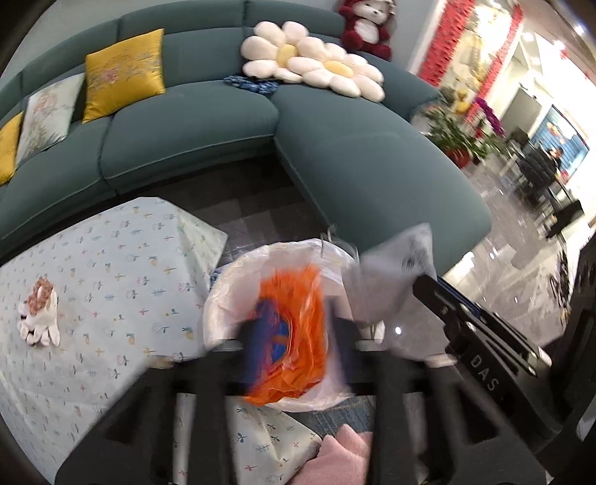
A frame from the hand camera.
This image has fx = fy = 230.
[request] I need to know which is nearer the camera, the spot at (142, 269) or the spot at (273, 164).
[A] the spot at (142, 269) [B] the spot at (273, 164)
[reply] A
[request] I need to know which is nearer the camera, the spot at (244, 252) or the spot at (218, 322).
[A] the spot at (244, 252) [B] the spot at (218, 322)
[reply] B
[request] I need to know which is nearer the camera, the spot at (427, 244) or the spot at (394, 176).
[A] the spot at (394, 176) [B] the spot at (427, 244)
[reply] B
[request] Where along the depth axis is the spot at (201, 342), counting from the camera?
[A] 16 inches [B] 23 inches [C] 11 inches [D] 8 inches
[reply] C
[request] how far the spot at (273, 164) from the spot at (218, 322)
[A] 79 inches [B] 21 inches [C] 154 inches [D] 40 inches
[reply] D
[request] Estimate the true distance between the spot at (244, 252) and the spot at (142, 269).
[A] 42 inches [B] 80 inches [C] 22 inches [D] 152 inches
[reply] C
